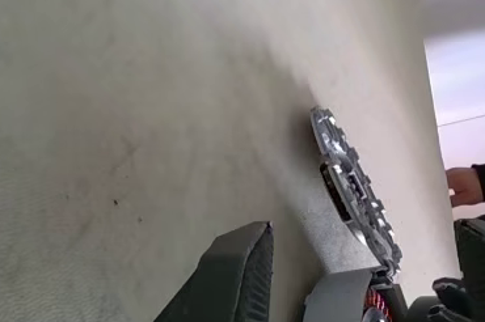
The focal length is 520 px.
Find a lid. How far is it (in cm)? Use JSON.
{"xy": [348, 181], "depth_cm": 22.3}
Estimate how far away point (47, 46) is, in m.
0.110
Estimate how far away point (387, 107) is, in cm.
45.1
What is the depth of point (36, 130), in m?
0.103
